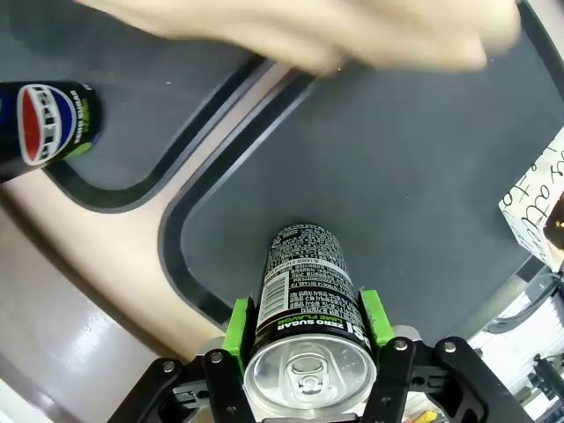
[request] The upright black soda can at 306,285 or point 290,158: which one is nearer the camera?
[reply] The nearer one is the upright black soda can at 306,285.
[request] Tell me which of point 86,116 and point 173,303 is more distant from the lens.
[reply] Point 173,303, by depth.
[request] From the camera, how far is point 230,202?
[reply] It's 0.210 m away.
[request] quick check: point 173,116 or point 312,256 closer to cam?
[reply] Point 312,256 is closer.
[request] camera to point 110,395 distance pls
[reply] Close to 0.285 m.
